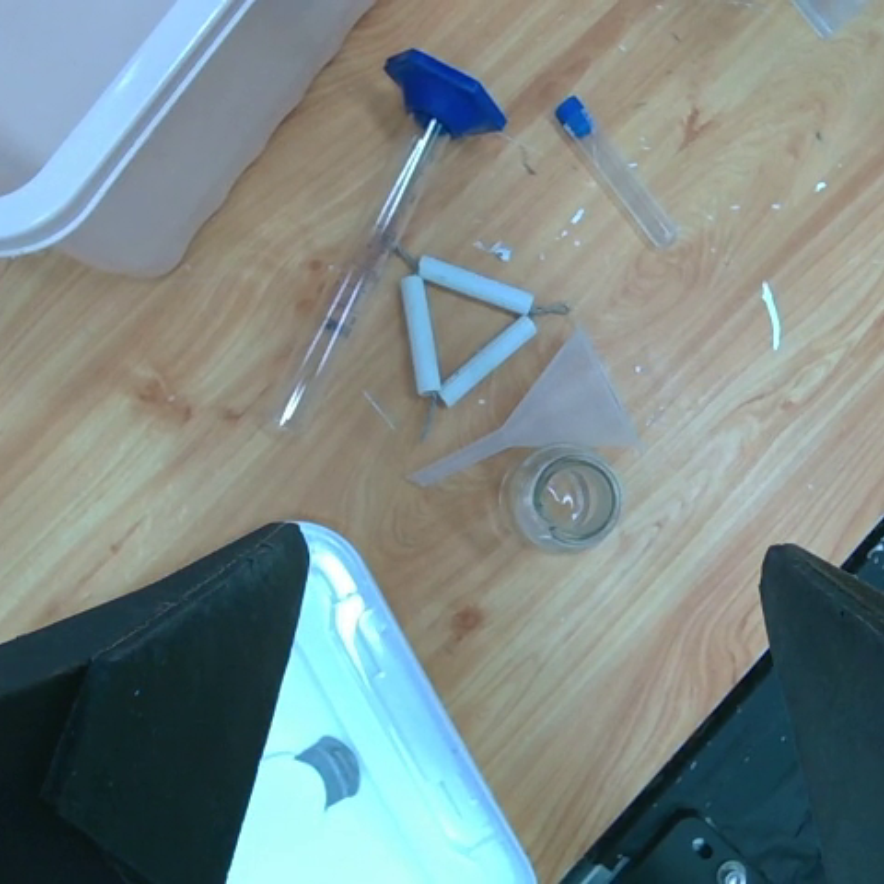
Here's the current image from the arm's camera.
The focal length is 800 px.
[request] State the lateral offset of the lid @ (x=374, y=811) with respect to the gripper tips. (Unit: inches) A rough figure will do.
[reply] 3in to the left
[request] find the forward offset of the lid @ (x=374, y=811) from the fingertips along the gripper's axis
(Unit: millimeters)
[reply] Approx. 20mm
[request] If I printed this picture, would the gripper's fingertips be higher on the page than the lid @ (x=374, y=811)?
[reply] Yes
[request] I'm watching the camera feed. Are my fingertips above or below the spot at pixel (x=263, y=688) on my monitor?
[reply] Above
